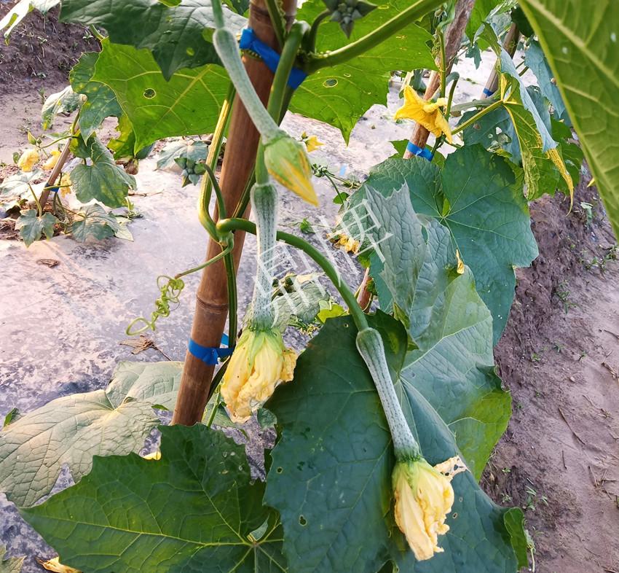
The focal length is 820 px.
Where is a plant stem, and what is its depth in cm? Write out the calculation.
Location: (213, 164)
Edge pixels: (207, 231), (230, 84)
Size in the image = √((230 - 207)² + (231 - 84)²) = 149 px
Physical size ≈ 10.0 cm
Depth = focal length × physical size / size in the image = 820 × 10.0 / 149 = 55.0 cm
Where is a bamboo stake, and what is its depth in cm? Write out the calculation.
Location: (511, 51)
Edge pixels: (484, 98), (517, 27)
Size in the image = √((517 - 484)² + (98 - 27)²) = 78 px
Physical size ≈ 11.1 cm
Depth = focal length × physical size / size in the image = 820 × 11.1 / 78 = 116.7 cm
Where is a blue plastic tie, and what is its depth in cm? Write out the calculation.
Location: (269, 56)
Edge pixels: (241, 33), (301, 83)
Size in the image = √((301 - 241)² + (83 - 33)²) = 78 px
Physical size ≈ 4.8 cm
Depth = focal length × physical size / size in the image = 820 × 4.8 / 78 = 50.5 cm
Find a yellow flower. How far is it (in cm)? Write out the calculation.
Location: (424, 501)
Edge pixels: (419, 560), (427, 462)
Size in the image = √((427 - 419)² + (560 - 462)²) = 98 px
Physical size ≈ 6.2 cm
Depth = focal length × physical size / size in the image = 820 × 6.2 / 98 = 51.9 cm
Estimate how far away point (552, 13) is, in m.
0.389
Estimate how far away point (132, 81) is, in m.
0.614
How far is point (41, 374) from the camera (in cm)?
117.0
